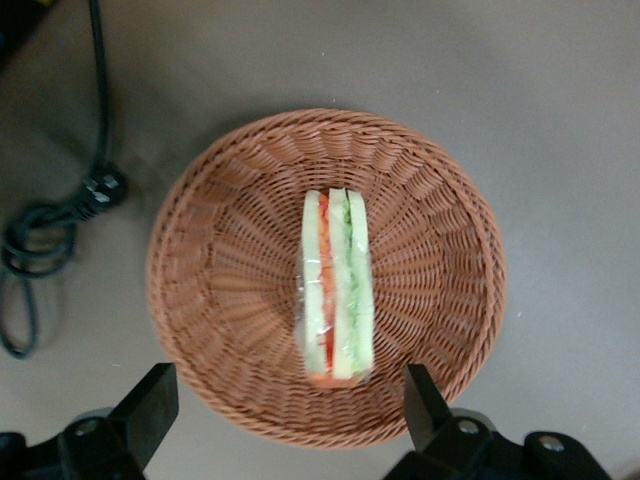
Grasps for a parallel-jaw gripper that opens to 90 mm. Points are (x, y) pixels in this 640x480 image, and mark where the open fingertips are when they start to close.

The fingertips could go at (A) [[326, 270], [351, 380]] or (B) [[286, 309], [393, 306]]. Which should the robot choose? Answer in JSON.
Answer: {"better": "B", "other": "slips"}

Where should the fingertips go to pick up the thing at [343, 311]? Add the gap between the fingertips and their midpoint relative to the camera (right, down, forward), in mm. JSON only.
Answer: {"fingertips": [[290, 282], [385, 277]], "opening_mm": 70, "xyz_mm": [11, 26, 287]}

